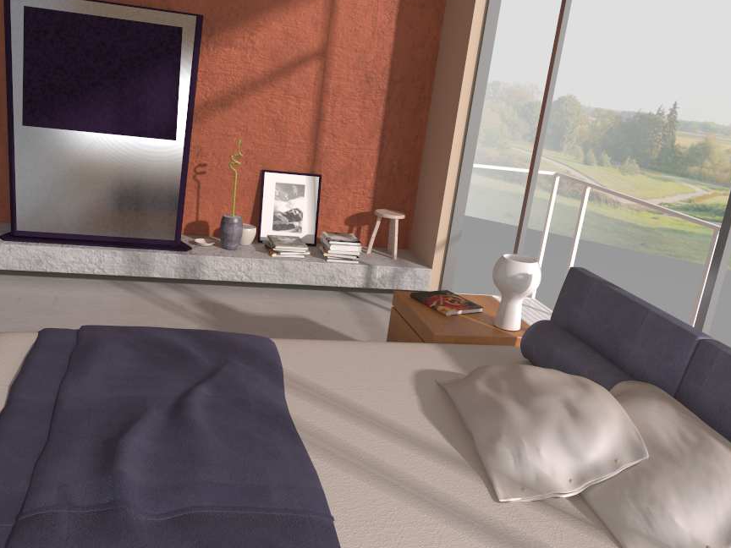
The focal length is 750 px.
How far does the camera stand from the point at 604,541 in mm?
1953

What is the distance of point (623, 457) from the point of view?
214 centimetres

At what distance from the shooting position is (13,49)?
4678 millimetres

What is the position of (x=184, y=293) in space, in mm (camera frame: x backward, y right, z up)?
(-5215, -1262, -133)

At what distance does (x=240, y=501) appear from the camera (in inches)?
73.5

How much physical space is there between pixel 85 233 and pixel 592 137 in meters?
18.5

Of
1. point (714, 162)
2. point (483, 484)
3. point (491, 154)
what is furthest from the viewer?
point (491, 154)

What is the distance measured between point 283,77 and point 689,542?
4.45m

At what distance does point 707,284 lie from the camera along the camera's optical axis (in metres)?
3.03

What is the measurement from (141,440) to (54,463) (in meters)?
0.23

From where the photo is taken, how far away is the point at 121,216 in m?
5.07

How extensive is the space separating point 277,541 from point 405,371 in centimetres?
123

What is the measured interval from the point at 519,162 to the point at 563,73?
275 centimetres

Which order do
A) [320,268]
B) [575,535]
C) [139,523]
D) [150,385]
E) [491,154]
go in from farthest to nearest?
1. [491,154]
2. [320,268]
3. [150,385]
4. [575,535]
5. [139,523]

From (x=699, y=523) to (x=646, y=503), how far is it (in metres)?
0.13

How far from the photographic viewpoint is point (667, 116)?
799 inches

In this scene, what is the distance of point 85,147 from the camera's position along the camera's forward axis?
4915 mm

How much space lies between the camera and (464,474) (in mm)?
2187

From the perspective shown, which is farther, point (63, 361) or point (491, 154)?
point (491, 154)

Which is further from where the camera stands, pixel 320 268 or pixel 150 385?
pixel 320 268

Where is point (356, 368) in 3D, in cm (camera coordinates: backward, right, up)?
(-285, -3, -36)

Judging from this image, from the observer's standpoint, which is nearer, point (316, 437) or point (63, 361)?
point (316, 437)

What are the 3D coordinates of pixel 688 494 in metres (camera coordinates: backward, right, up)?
(-1.98, 0.85, -0.58)
